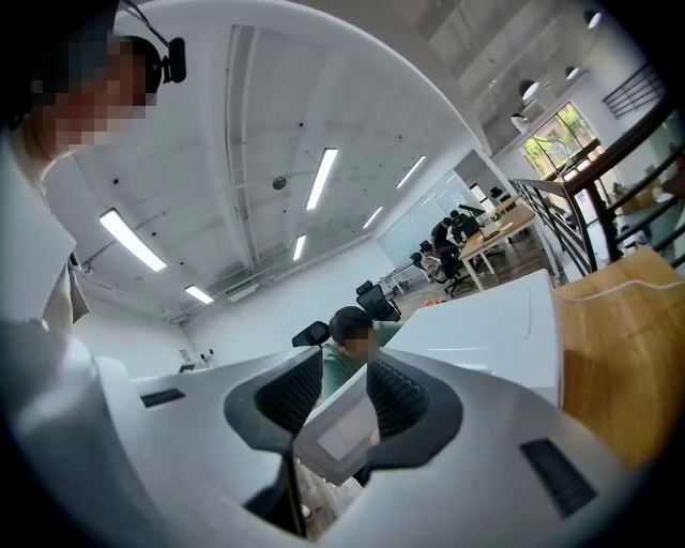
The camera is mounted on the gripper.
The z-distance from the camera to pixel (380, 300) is 2.80m.
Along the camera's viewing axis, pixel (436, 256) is 2.75m out.
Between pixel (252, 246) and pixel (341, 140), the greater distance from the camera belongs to pixel (252, 246).
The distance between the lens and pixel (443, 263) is 2.47m.
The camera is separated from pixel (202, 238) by 2.55m.
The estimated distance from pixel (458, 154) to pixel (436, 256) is 3.37m.
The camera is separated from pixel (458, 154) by 3.34m.
